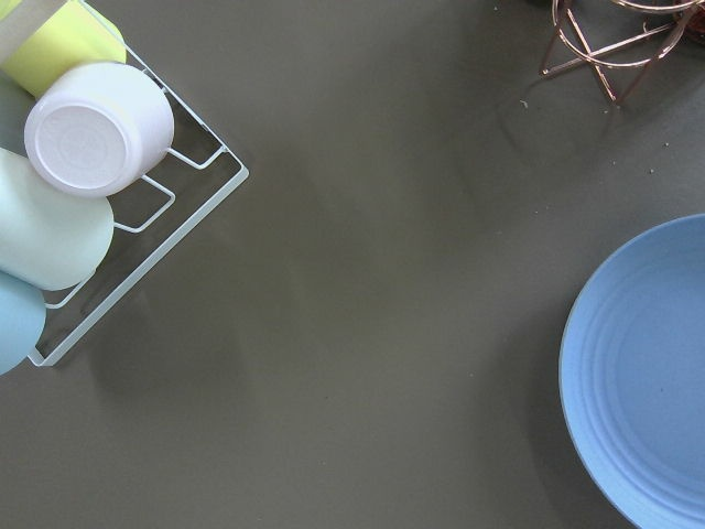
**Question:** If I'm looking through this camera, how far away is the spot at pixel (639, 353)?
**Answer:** 0.355 m

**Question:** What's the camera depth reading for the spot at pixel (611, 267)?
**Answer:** 0.344 m

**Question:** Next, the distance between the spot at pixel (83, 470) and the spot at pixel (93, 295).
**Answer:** 0.134 m

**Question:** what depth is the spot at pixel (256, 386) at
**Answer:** 0.387 m

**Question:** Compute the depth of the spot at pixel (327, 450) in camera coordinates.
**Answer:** 0.372 m

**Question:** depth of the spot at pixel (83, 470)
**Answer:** 0.392 m

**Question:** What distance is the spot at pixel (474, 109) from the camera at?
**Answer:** 0.402 m

